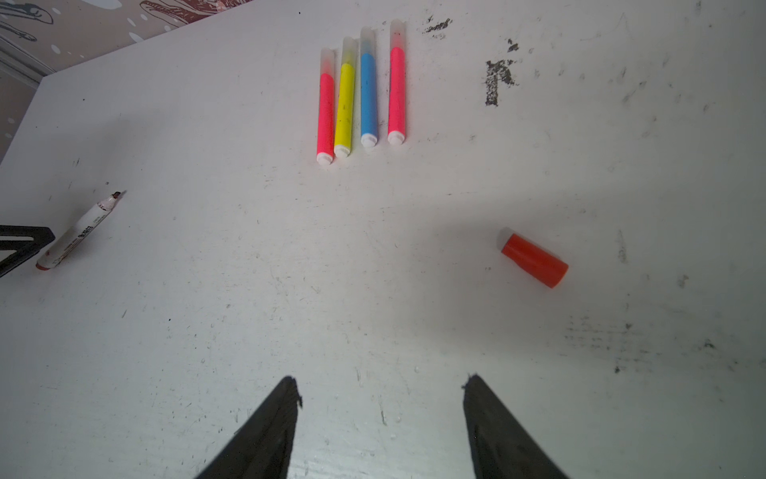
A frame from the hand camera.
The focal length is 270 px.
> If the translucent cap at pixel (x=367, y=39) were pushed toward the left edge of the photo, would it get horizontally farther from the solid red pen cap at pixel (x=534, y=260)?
yes
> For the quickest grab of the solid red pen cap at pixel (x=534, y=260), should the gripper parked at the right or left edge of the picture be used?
right
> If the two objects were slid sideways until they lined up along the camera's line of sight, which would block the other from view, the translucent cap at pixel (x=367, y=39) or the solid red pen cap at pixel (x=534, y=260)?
the solid red pen cap
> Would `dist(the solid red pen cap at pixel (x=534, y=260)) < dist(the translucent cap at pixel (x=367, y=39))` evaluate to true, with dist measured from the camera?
yes
